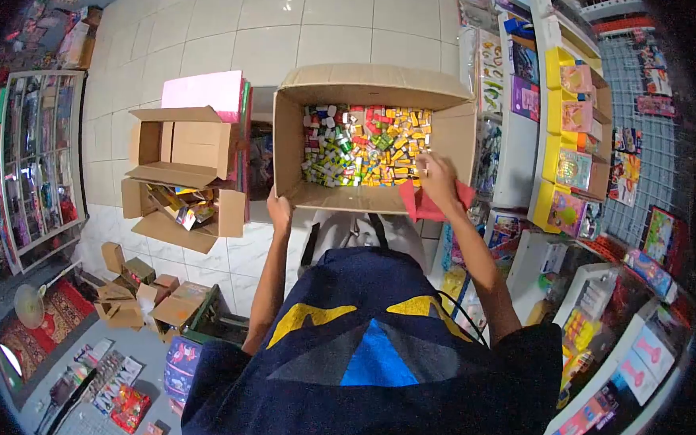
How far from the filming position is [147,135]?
0.750 meters

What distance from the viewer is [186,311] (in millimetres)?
1218

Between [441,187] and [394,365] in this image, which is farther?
[441,187]

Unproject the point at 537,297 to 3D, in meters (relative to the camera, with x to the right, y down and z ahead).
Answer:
(0.784, 0.324, 0.742)

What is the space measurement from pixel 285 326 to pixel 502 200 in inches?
39.01

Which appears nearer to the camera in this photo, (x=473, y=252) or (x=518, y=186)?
(x=473, y=252)

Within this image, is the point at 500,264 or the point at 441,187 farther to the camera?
the point at 500,264

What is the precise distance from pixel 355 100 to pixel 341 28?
81.7 cm

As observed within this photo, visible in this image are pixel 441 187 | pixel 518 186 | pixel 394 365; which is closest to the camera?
pixel 394 365

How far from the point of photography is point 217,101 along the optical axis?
0.737 m

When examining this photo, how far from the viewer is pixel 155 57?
1.046 meters

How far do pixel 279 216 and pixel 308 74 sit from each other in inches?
13.51

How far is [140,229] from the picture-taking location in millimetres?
716

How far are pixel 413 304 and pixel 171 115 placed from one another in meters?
1.046

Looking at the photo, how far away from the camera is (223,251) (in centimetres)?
140.6

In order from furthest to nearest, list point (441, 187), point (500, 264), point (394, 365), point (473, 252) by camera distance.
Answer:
point (500, 264)
point (441, 187)
point (473, 252)
point (394, 365)

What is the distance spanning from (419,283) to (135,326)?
1985 millimetres

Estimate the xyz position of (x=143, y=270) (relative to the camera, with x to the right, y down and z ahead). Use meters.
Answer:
(-1.572, 0.415, 1.368)

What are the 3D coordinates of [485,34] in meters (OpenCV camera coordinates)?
(0.707, -0.914, 0.831)

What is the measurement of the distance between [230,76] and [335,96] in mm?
439

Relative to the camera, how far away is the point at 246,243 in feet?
4.645

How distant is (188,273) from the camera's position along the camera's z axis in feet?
4.917

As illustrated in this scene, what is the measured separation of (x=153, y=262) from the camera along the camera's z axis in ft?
4.772
